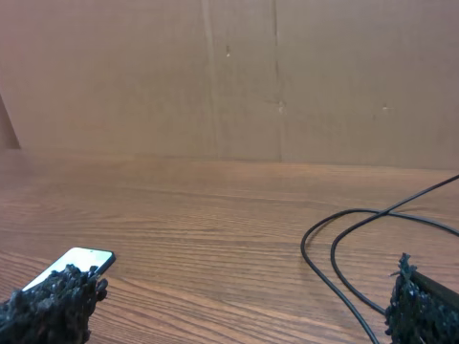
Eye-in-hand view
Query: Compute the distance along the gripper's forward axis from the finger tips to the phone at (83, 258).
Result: Roughly 25.1 cm.
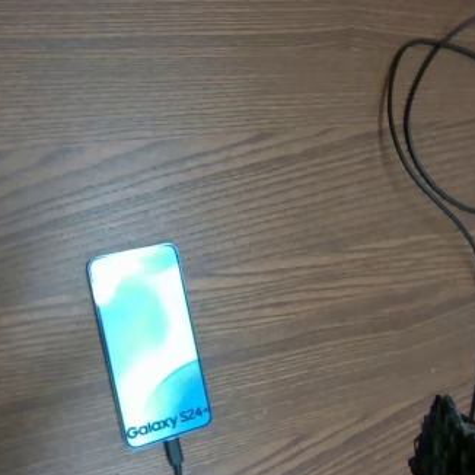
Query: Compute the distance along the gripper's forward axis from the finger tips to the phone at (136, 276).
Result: Roughly 27.4 cm.
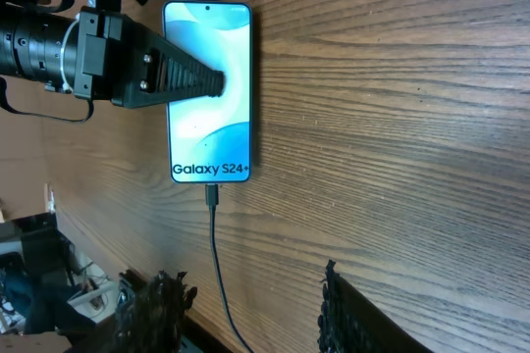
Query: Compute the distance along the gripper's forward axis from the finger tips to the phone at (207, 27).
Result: Roughly 22.1 cm.
